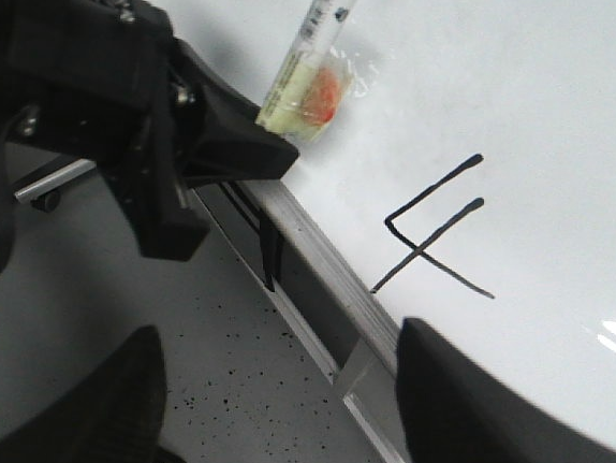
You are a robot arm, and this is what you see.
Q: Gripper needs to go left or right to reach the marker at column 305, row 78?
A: right
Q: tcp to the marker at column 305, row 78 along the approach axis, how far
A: 6.2 in
